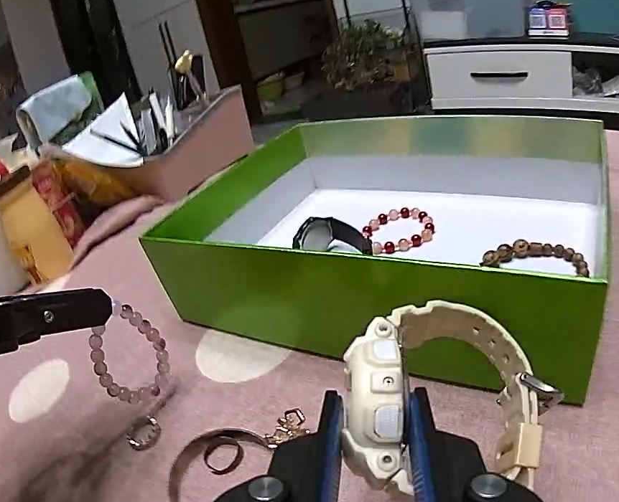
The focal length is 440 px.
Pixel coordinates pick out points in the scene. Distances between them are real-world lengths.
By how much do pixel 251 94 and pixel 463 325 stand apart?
3.027 metres

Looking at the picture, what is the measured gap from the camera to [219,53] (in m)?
2.615

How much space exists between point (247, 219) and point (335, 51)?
181.0 cm

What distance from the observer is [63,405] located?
0.276 metres

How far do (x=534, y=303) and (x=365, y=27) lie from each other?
2013 mm

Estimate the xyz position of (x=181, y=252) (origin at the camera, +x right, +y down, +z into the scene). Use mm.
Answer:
(-79, 0, 263)

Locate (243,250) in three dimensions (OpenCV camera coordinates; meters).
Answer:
(-0.034, 0.000, 0.228)

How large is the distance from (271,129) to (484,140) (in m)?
2.388

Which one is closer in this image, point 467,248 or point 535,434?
point 535,434

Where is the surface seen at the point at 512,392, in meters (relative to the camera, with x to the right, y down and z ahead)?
(0.063, 0.044, 0.123)

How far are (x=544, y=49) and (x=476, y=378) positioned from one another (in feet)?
5.570

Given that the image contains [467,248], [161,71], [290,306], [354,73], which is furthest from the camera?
[161,71]

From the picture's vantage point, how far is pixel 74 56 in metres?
3.309

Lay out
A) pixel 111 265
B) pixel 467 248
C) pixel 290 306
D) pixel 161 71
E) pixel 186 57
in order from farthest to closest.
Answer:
pixel 161 71 → pixel 186 57 → pixel 111 265 → pixel 467 248 → pixel 290 306

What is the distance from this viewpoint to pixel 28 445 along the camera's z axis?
9.81 inches

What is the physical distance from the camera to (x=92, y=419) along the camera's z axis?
25.7 centimetres

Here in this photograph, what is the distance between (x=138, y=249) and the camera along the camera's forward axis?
46.6cm

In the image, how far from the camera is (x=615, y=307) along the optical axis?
0.693 feet

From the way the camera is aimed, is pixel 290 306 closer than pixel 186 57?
Yes

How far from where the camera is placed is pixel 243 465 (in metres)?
0.199

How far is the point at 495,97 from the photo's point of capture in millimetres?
1634

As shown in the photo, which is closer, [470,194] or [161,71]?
[470,194]

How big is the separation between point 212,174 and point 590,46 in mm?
1543
